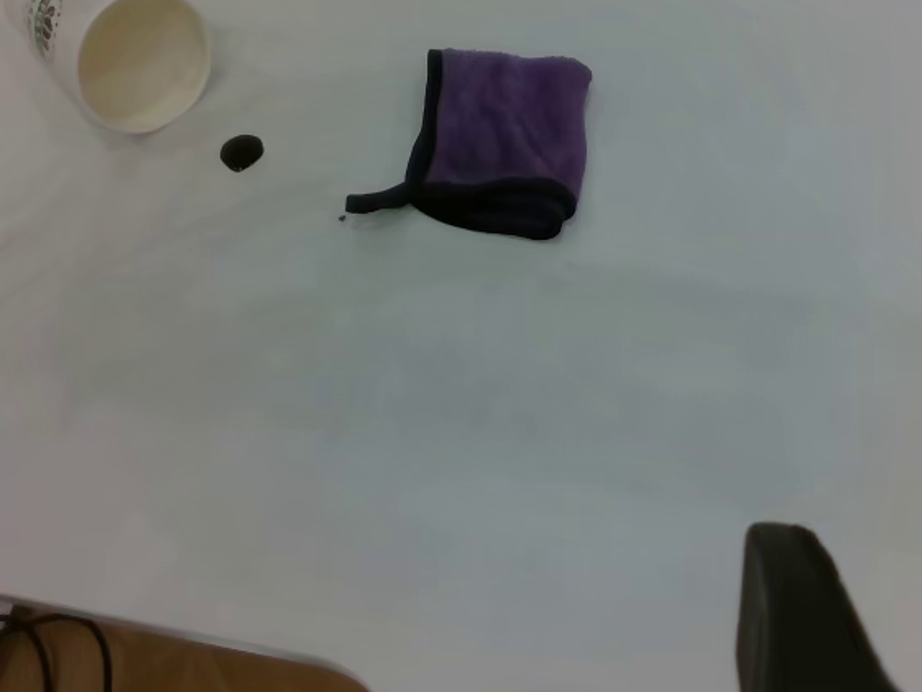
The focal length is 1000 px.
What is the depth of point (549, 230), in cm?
56.4
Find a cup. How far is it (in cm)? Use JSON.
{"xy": [124, 48], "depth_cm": 60.8}
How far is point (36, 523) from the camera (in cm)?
49.4
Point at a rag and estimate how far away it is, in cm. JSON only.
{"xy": [497, 137], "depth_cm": 58.2}
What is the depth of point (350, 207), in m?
0.577
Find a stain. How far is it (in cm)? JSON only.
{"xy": [240, 153], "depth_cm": 60.8}
